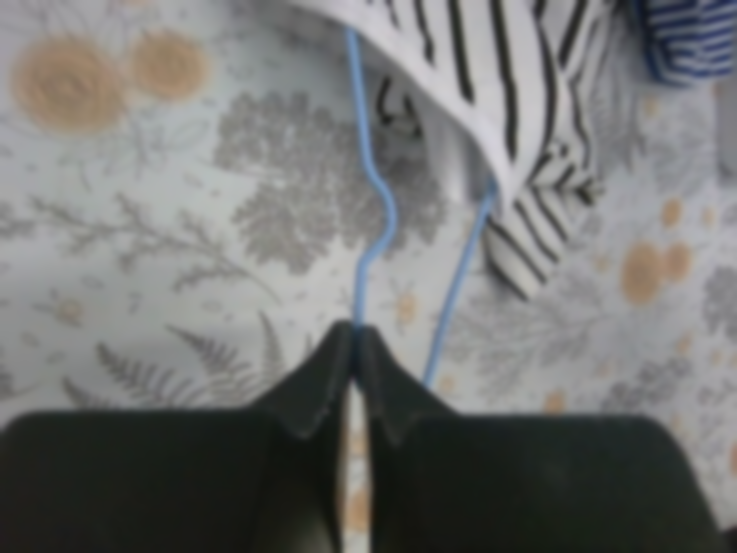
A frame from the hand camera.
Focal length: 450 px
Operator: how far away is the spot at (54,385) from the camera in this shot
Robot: 7.5 in
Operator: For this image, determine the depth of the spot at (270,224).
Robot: 8.8 in
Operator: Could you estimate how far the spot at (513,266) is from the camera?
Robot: 10.3 in
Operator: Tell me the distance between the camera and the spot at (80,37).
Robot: 7.4 in
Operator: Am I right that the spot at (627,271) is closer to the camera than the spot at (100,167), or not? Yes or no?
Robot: no
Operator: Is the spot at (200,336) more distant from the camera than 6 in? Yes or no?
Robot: yes
